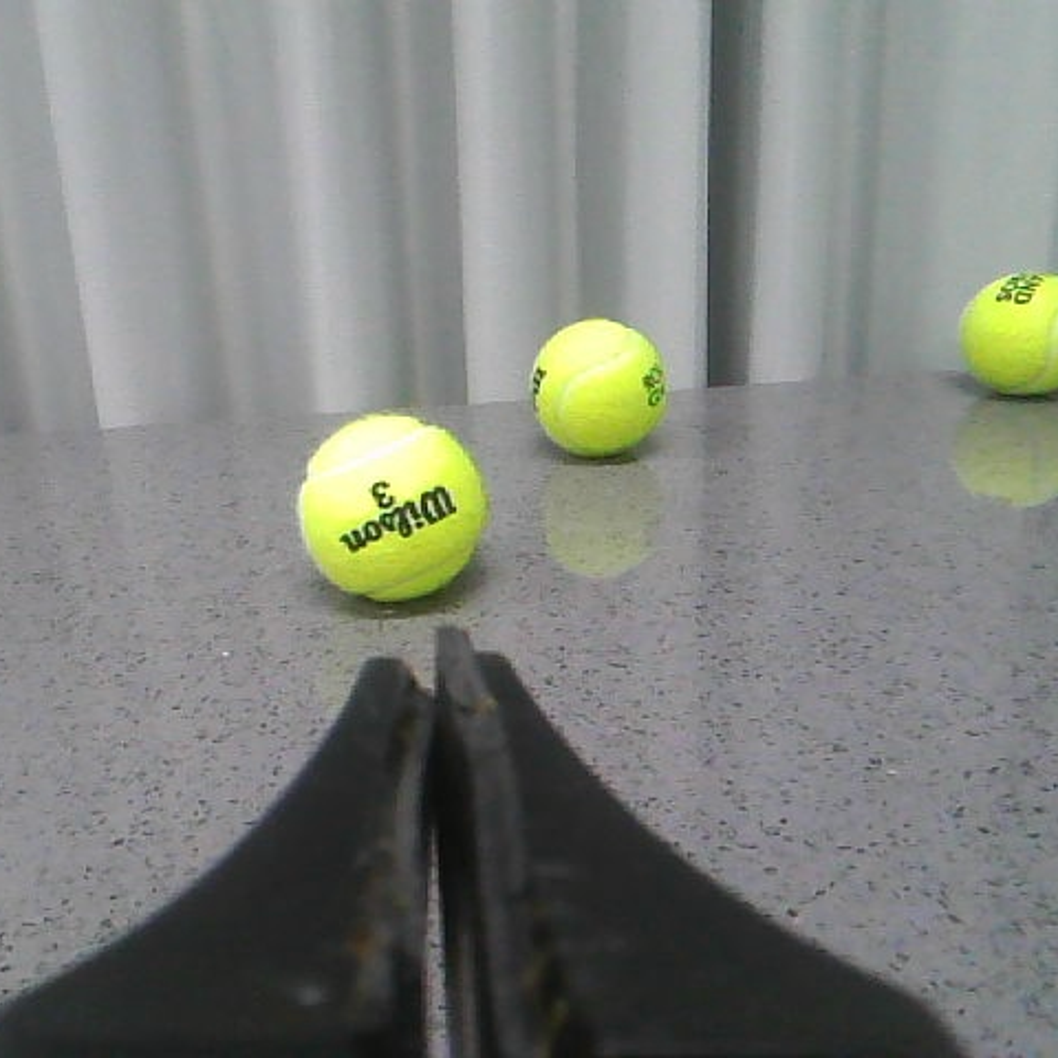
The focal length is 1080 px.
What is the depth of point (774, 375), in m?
0.67
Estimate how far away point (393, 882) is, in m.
0.07
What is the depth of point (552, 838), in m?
0.08
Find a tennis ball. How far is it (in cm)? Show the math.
Position in the image: (391, 508)
Edge pixels: (308, 476), (476, 541)
Apparent span = sqrt((476 - 308)^2 + (541 - 476)^2) = 180 px
Actual span: about 6.4 cm
Depth = focal length * actual span / apparent span = 1080 * 6.4 / 180 = 38.4 cm
